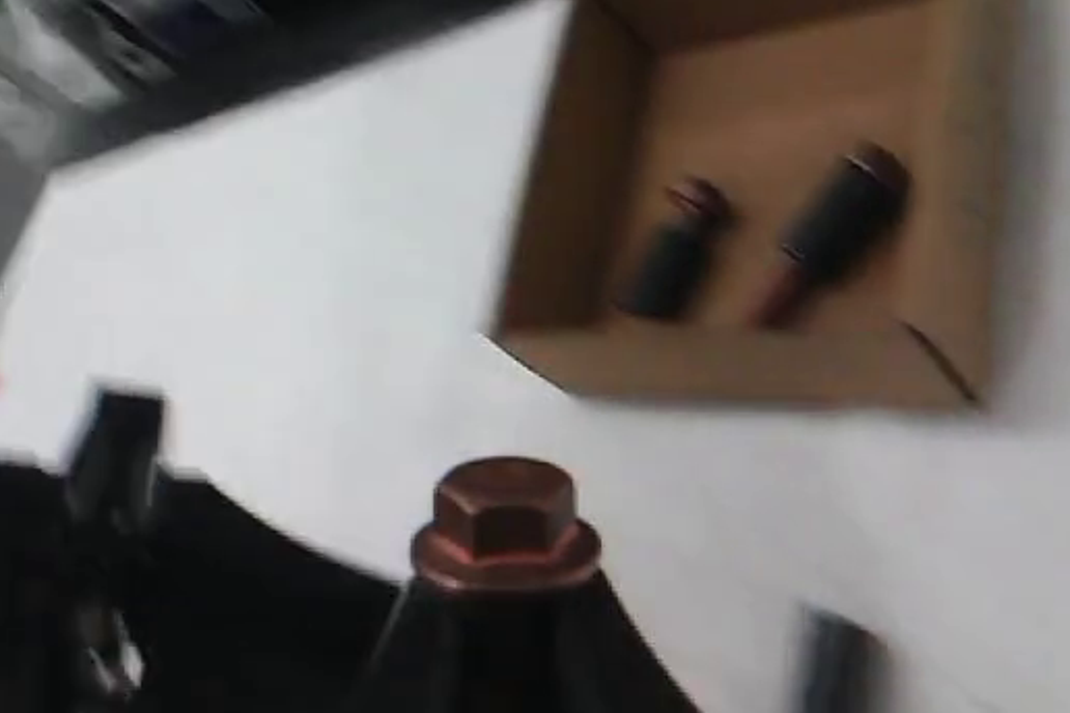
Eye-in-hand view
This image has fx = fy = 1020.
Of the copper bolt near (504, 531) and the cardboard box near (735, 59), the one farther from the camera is the cardboard box.
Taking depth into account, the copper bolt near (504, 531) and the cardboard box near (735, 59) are 35.1 cm apart.
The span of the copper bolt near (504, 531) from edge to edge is 1.6 cm.
